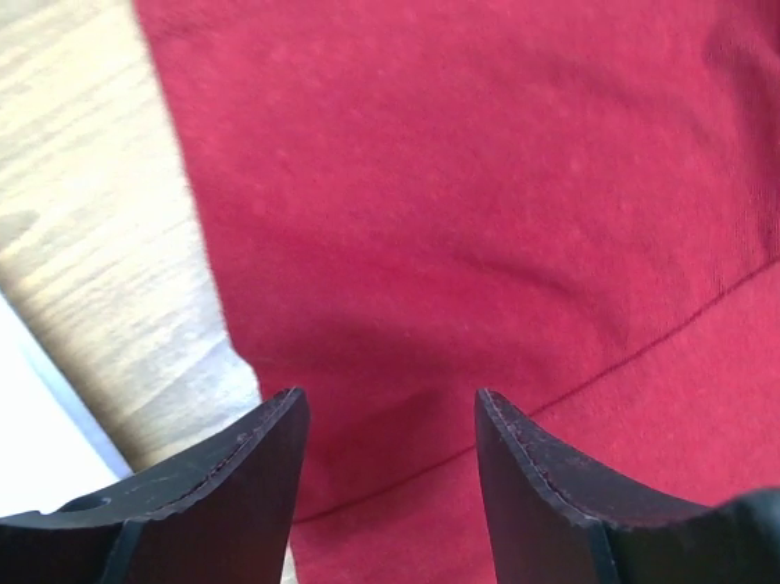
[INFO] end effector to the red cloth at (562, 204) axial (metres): 0.055
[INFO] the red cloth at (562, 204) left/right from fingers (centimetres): 5.3 right
